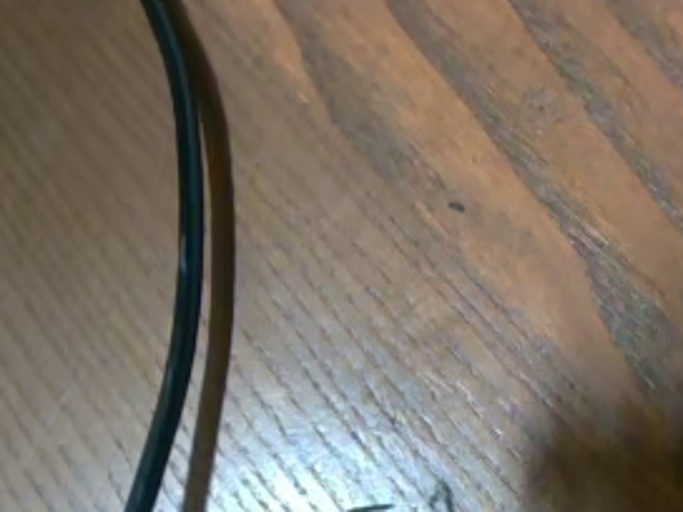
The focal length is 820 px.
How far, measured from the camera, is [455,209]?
0.141 metres

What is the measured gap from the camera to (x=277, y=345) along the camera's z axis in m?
0.148

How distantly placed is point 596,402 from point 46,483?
106 mm

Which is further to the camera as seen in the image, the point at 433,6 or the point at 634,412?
the point at 433,6

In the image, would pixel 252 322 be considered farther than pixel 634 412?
Yes

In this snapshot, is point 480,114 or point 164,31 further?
point 164,31

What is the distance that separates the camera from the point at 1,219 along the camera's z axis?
0.571 ft

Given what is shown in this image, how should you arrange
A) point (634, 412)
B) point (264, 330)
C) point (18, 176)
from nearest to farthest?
point (634, 412) < point (264, 330) < point (18, 176)

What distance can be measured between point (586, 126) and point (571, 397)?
45 millimetres

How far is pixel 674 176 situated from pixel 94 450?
11.6cm

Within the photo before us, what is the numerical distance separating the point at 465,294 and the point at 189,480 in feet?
0.201

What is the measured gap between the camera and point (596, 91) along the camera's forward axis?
0.137 m

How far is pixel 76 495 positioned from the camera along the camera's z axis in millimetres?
157

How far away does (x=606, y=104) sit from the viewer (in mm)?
136

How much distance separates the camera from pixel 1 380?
16.7cm

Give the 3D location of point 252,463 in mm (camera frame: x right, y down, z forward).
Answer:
(-16, 38, 146)

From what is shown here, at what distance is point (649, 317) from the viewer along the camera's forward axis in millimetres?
127

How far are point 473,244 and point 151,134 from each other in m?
0.069

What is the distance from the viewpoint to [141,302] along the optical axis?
6.27 inches

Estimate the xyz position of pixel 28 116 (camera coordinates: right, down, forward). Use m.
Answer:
(-0.065, -0.029, 0.176)

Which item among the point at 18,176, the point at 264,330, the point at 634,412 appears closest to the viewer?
the point at 634,412

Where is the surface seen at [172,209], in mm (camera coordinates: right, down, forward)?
(-32, -9, 161)

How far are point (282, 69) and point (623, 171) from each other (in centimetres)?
6.6
